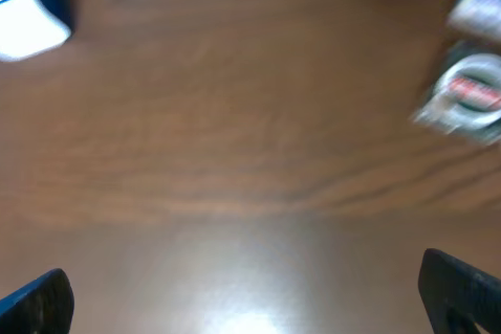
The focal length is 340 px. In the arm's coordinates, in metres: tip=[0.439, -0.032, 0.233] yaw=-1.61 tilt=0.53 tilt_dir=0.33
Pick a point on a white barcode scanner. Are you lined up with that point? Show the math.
White barcode scanner: at (8, 10)
Spot straight below the gripper: (286, 215)
Offset right in the image ≈ -0.257 m
Offset up in the image ≈ 0.194 m
Image right, in the arm's axes = (cos(yaw), sin(yaw)) = (cos(-1.61), sin(-1.61)) = (-0.039, -0.999)
Image up, in the arm's axes = (-sin(yaw), cos(yaw)) = (0.999, -0.039)
Move = offset right × image right + offset up × image up = -0.257 × (-0.039, -0.999) + 0.194 × (0.999, -0.039) = (0.204, 0.249) m
New position = tip + move = (0.439, -0.032) + (0.204, 0.249) = (0.643, 0.217) m
Length of the move = √(0.204² + 0.249²) = 0.322 m
Lined up (within 0.02 m)? 0.322 ≥ 0.02, so no
